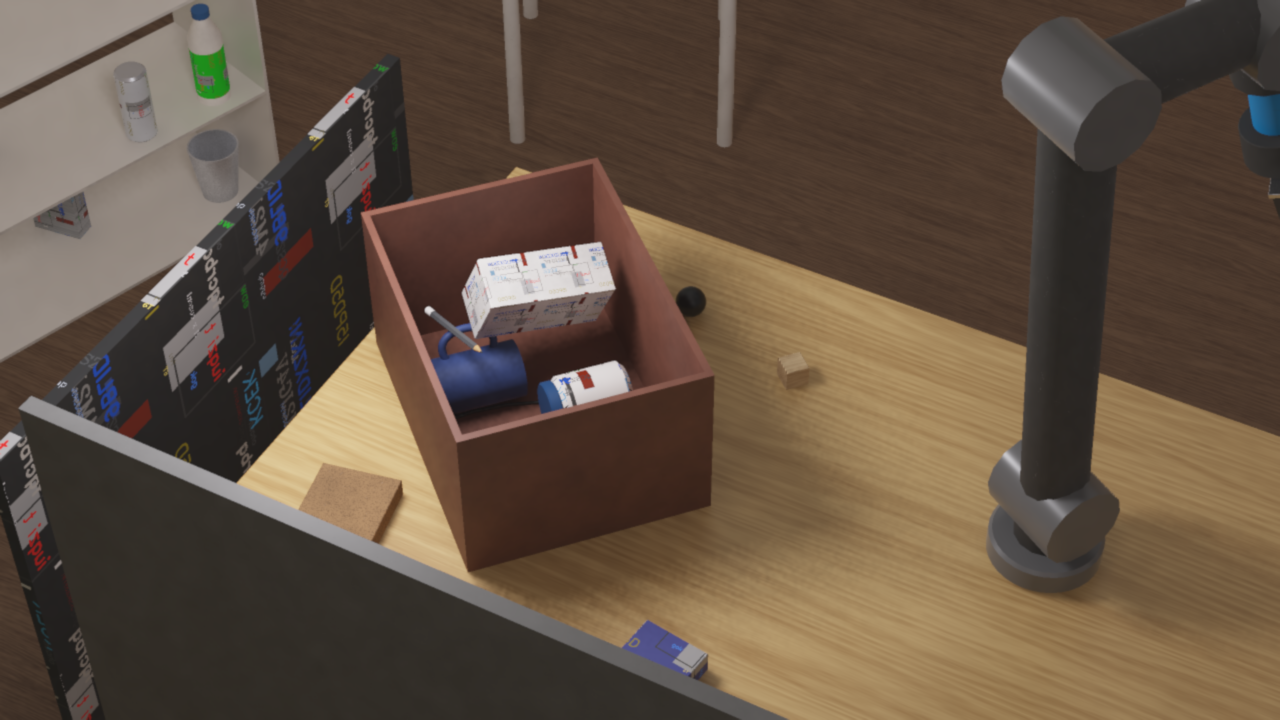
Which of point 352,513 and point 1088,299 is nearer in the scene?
point 1088,299

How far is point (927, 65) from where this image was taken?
4.376m

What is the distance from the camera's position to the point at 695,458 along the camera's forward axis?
2.648 m

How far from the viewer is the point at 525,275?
2728 mm

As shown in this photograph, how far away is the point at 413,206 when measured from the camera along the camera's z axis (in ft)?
9.075

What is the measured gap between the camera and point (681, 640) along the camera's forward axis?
254.0cm

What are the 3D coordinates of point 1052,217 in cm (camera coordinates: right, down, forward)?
(40.0, -13.8, 223.1)

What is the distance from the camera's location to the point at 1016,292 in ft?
12.897

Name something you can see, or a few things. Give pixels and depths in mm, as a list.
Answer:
- block (793, 370): 2833 mm
- pencil (452, 330): 2766 mm

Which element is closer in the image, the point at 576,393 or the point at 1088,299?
the point at 1088,299

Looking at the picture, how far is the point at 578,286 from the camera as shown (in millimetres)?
2742

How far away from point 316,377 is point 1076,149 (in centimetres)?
143.9

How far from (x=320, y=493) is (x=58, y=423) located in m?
0.465

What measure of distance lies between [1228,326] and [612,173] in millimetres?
1115

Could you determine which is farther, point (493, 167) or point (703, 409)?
point (493, 167)

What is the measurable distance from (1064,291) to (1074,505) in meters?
0.331

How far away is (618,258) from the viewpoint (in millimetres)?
2814

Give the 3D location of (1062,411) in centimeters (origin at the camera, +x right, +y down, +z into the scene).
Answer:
(44.7, 5.4, 243.2)
